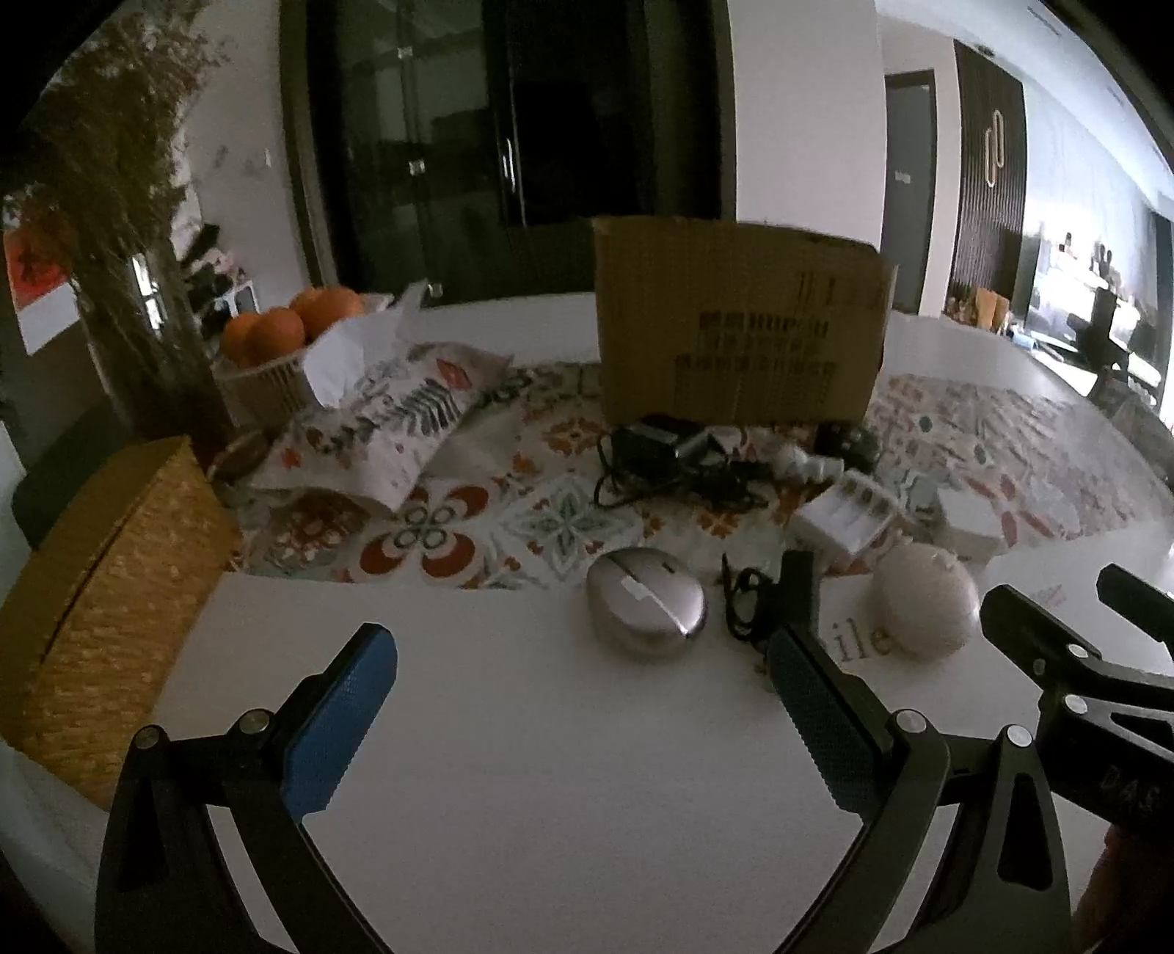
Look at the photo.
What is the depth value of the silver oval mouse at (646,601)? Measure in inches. approximately 7.7 in
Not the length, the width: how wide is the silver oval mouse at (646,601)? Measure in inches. approximately 2.1 in
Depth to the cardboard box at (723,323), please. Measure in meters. approximately 0.287 m
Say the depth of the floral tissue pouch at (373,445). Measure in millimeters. approximately 265 mm
